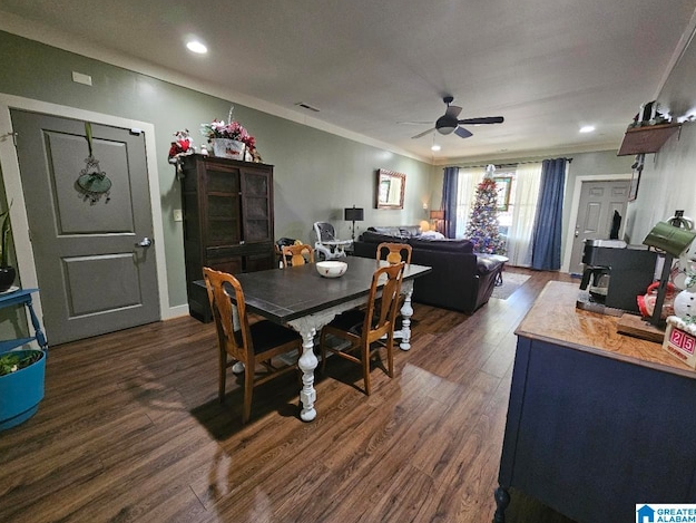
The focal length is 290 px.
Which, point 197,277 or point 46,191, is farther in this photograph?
point 197,277

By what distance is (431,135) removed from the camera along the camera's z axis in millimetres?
5600

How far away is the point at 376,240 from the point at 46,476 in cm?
379

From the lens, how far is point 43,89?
238cm

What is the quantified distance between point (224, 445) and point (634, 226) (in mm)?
4242

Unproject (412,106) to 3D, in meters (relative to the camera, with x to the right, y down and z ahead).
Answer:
(0.88, -2.11, 3.96)

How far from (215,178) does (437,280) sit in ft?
9.62

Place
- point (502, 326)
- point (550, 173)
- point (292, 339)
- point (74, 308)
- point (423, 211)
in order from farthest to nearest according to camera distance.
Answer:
1. point (423, 211)
2. point (550, 173)
3. point (502, 326)
4. point (74, 308)
5. point (292, 339)

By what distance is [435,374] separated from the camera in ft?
7.67

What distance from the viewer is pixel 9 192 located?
2.30 meters

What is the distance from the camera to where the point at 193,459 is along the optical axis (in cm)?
149

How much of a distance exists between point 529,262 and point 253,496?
7128 mm

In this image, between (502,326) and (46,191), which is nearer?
(46,191)

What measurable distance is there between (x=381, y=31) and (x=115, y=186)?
110 inches

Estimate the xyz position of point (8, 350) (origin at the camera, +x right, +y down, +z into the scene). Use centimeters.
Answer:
(-251, 66, 213)

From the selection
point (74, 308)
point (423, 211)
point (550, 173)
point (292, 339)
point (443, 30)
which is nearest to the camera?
point (292, 339)

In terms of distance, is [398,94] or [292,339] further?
[398,94]

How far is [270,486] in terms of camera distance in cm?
136

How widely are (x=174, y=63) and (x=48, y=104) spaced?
112cm

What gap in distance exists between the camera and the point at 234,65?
2.91 metres

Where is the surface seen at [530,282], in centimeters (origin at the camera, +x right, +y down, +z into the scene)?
(339, 39, 541)

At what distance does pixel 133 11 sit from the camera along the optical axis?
2.13 m

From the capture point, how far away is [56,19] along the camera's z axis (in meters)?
2.24
